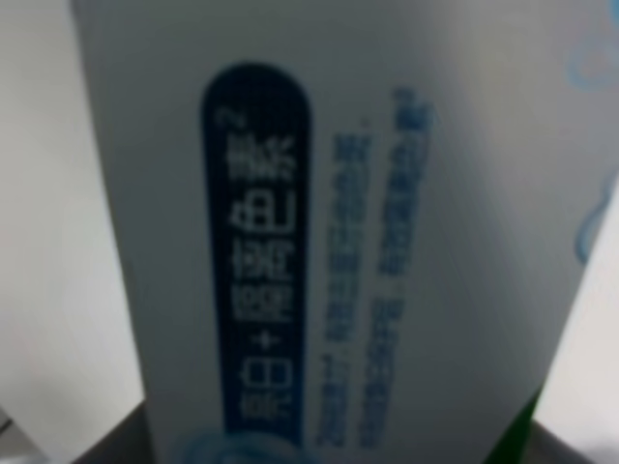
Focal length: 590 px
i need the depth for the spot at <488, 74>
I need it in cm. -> 6.5 centimeters
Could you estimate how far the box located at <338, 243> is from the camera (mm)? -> 75 millimeters
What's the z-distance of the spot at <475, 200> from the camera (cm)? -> 7.3 centimeters
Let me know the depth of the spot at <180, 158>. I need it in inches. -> 2.7 inches
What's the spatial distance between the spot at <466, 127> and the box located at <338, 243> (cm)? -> 2.1 centimeters
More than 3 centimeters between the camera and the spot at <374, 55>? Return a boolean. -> True
